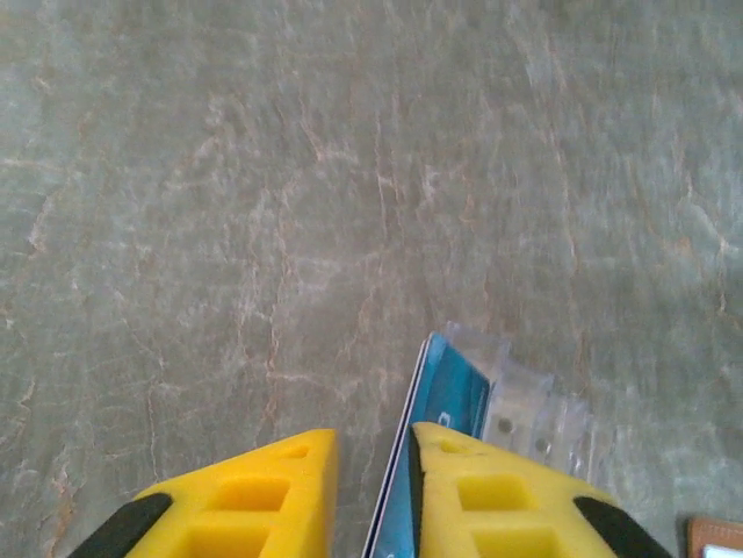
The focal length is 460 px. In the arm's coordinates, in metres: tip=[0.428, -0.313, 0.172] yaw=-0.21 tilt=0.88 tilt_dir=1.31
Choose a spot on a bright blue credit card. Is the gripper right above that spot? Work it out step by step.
Bright blue credit card: pixel (447, 394)
Spot straight below the gripper: (358, 471)
Offset right in the picture: about 0.027 m
Offset up in the picture: about 0.021 m
Picture right, in the arm's axes = (cos(yaw), sin(yaw)) = (cos(-0.21), sin(-0.21)) = (0.978, -0.208)
Picture up, in the arm's axes = (-sin(yaw), cos(yaw)) = (0.208, 0.978)
Move = offset right * picture right + offset up * picture up = 0.027 * (0.978, -0.208) + 0.021 * (0.208, 0.978) = (0.031, 0.015) m
Goal = tip + move = (0.428, -0.313) + (0.031, 0.015) = (0.459, -0.298) m
Length of the move = sqrt(0.031^2 + 0.015^2) = 0.034 m
Lined up (within 0.02 m)? 0.034 >= 0.02, so no
